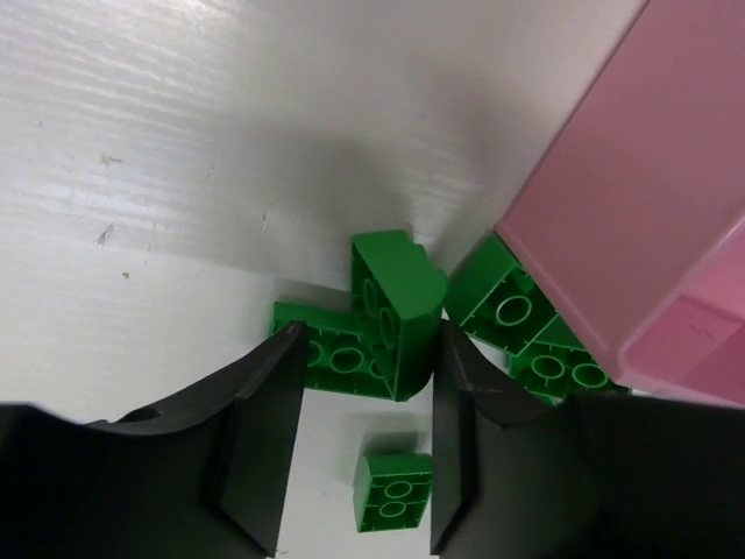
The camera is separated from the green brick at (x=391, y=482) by 207mm.
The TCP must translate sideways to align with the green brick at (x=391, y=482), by 15mm right.
